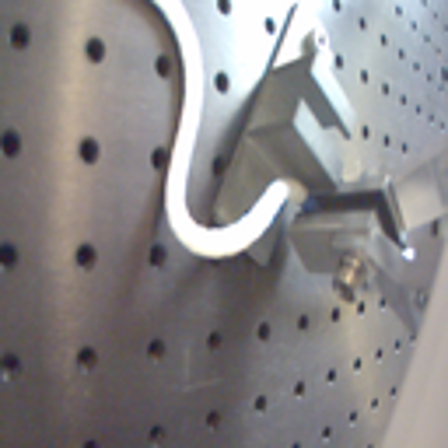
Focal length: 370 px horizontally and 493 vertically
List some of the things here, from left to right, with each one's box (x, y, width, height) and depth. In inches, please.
1. white cable: [154, 0, 150, 259]; 4.7 in
2. gray metal bracket: [214, 7, 140, 259]; 4.9 in
3. metal screw: [304, 28, 25, 24]; 6.3 in
4. metal screw: [332, 252, 36, 49]; 4.1 in

